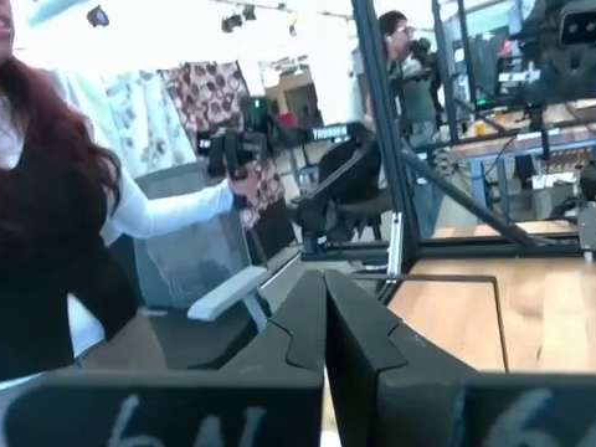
Query: Between the surface at (x=26, y=358) and the surface at (x=189, y=361), which is further from where the shot was taken?
Result: surface at (x=189, y=361)
Query: Which is closer to where the photo was taken from, the surface at (x=420, y=167) or the surface at (x=533, y=61)?
Result: surface at (x=533, y=61)
Query: how much further back is the surface at (x=250, y=34) compared to the surface at (x=121, y=119)
Report lengths in inches. Digits only.
Result: 64.8
Query: the depth at the surface at (x=155, y=85) (inches)? Digits only.
Result: 81.4
Query: Please estimate how far the surface at (x=189, y=361) lies from the surface at (x=420, y=167). Report lengths in inches. Digits only.
Result: 29.5
Query: What is the direct line distance between the surface at (x=250, y=34) and the surface at (x=26, y=358) (inches)? Digits only.
Result: 139.7
